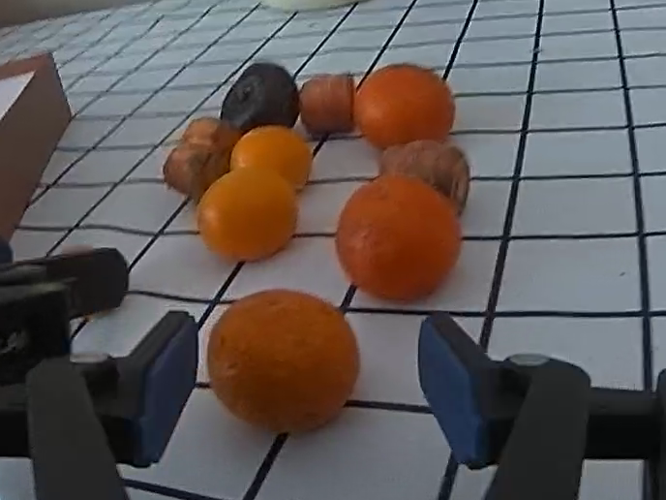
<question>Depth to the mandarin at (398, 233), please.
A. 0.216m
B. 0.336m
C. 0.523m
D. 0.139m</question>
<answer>A. 0.216m</answer>
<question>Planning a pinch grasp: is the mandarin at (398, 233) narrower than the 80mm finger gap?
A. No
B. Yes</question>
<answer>B. Yes</answer>
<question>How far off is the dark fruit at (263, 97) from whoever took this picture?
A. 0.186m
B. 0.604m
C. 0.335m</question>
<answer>C. 0.335m</answer>
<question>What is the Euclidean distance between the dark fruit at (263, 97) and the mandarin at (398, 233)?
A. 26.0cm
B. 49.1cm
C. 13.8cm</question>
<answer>C. 13.8cm</answer>
